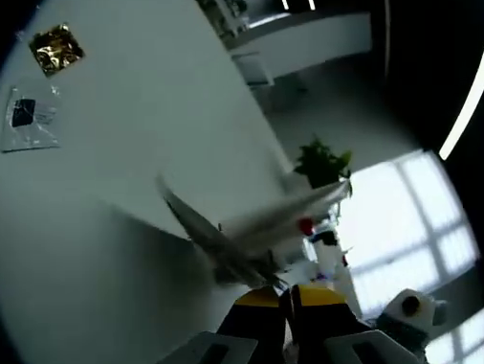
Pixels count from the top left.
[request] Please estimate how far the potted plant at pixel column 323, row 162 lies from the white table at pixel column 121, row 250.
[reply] 37.7 inches
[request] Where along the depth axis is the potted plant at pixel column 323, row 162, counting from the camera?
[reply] 37.0 inches
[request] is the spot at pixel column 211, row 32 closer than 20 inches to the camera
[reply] Nope
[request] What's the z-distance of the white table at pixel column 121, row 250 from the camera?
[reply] 5.5 inches
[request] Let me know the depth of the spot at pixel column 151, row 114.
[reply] 9.5 inches
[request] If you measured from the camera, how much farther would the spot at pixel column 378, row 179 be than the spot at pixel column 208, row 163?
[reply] 67.3 inches
